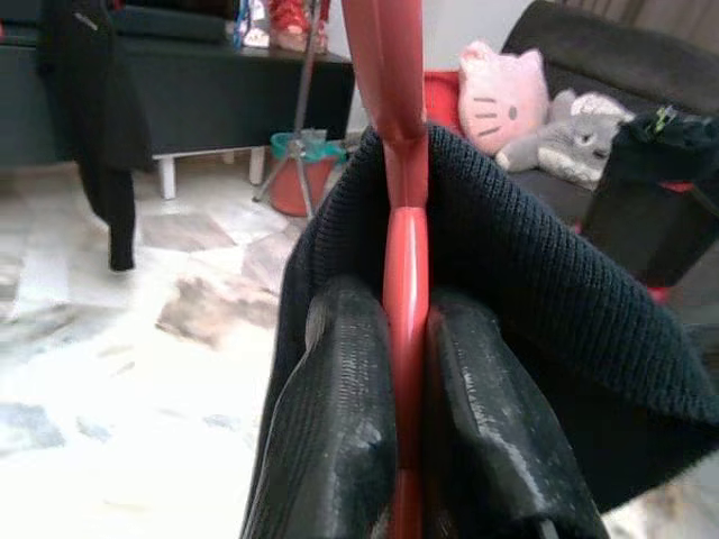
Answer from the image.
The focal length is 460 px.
What's the straight distance from the surface at (210,338) over to the red bar at (404,281)?
1073 millimeters
How far away from the viewer does the red bar at (404,281) sit?
85 millimeters
Is the surface at (564,174) in front of the surface at (210,338), as seen from the camera?
No
What's the difference between how far the surface at (142,258) is and how far the surface at (546,314) is from the camera?
1170 millimeters
If I drew a straight line from the surface at (100,314) to the surface at (564,174), how long would it be?
1312 millimeters
